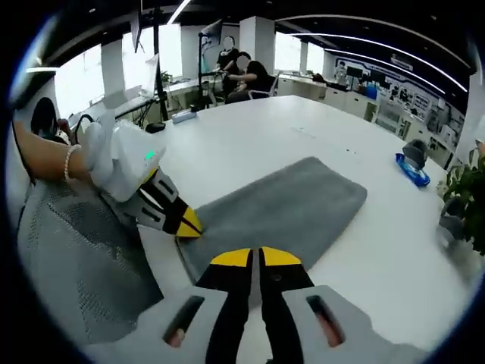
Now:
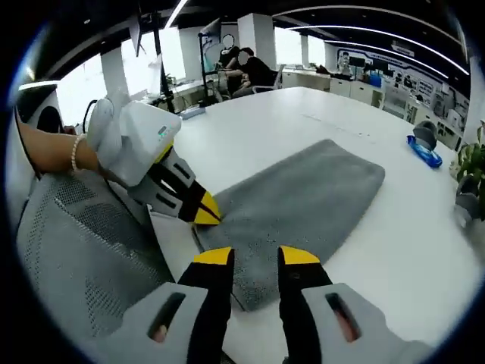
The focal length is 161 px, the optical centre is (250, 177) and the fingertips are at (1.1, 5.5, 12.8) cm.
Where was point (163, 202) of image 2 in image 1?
[148, 216]
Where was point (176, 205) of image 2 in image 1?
[160, 218]
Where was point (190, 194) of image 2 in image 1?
[173, 209]
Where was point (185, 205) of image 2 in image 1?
[168, 219]
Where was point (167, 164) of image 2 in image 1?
[153, 181]
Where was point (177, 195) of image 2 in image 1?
[161, 210]
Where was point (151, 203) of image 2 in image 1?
[138, 216]
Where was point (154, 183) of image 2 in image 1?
[140, 198]
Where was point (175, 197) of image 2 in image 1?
[159, 212]
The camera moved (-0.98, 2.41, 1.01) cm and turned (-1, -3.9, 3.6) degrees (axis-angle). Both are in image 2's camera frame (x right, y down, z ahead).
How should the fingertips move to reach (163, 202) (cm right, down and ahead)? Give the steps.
Same point in image 1: (148, 216)
Lens distortion: too large to triangulate
Depth by eye ≈ 15.9 cm
Right of the camera ≈ -9.8 cm
Down from the camera ≈ 2.9 cm
From the fingertips = (right, down, depth) - fingertips = (-9.8, 2.9, 15.9) - (1.1, 5.5, 12.8) = (-10.9, -2.6, 3.1) cm
Between the fingers? no
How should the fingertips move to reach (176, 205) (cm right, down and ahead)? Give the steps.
Same point in image 1: (160, 218)
Lens distortion: too large to triangulate
Depth by eye ≈ 17.2 cm
Right of the camera ≈ -8.7 cm
Down from the camera ≈ 3.3 cm
From the fingertips = (right, down, depth) - fingertips = (-8.7, 3.3, 17.2) - (1.1, 5.5, 12.8) = (-9.8, -2.2, 4.4) cm
Between the fingers? no
